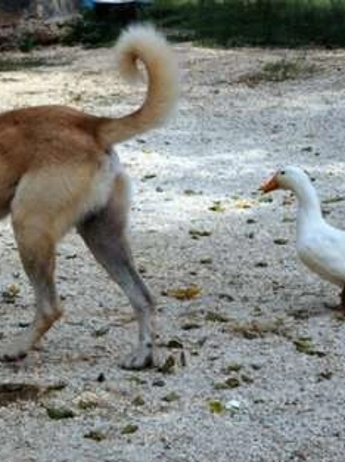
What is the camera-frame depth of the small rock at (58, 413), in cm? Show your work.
Opposite edges: (46, 413), (75, 413)
True span parallel to the image plane ≈ 12.2 cm
Span in the image = 75 − 46 = 29 px
Focal length ≈ 1220 px
Distance from the camera = focal length × true span / span in the image = 1220 × 12.2 / 29 = 513.2 cm
